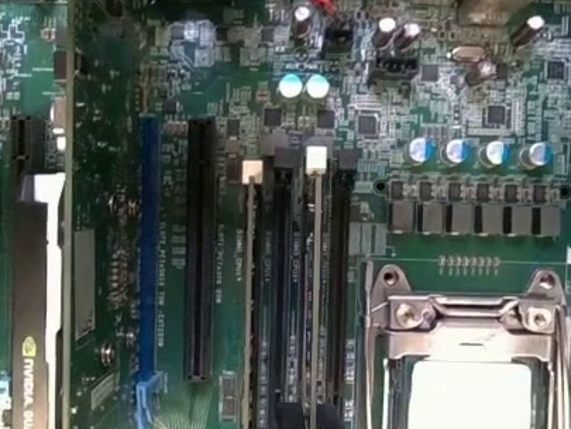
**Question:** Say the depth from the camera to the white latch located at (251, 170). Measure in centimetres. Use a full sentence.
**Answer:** The white latch located at (251, 170) sits 17.7 centimetres from the camera.

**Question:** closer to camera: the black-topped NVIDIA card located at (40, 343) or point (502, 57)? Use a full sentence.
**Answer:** In this photo, of the black-topped NVIDIA card located at (40, 343) and point (502, 57), the one closer to the camera is the black-topped NVIDIA card located at (40, 343).

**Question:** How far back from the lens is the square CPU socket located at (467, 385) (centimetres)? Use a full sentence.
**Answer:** The square CPU socket located at (467, 385) is at a depth of 19.2 centimetres.

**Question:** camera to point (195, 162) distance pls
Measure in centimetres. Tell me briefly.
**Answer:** The camera sees point (195, 162) at a depth of 19.3 centimetres.

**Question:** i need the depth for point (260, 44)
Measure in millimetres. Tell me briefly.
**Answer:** The range from the camera to point (260, 44) is 200 millimetres.

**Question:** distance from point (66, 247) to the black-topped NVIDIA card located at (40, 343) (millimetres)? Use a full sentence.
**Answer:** The Euclidean distance from point (66, 247) to the black-topped NVIDIA card located at (40, 343) measures 23 millimetres.

